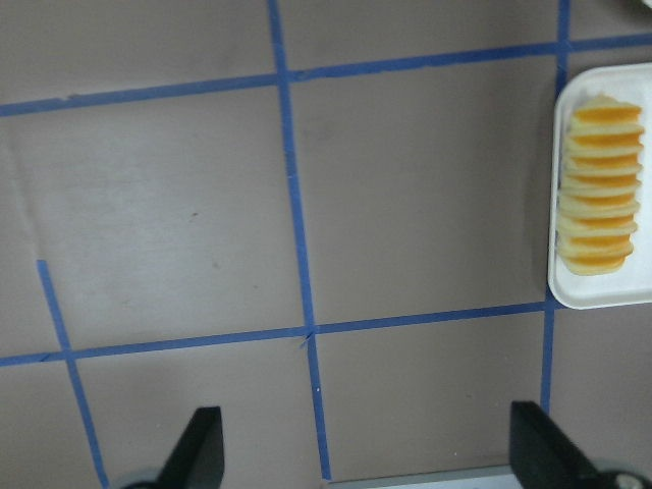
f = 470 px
The lateral move that lines the hand up with the plate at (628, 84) is 25 cm to the right.
Ignoring sideways offset, the plate is ahead of the fingertips along the gripper's pointing direction by 27 cm.
The vertical component of the plate's offset from the gripper axis, in the wrist image, is 17 cm up.
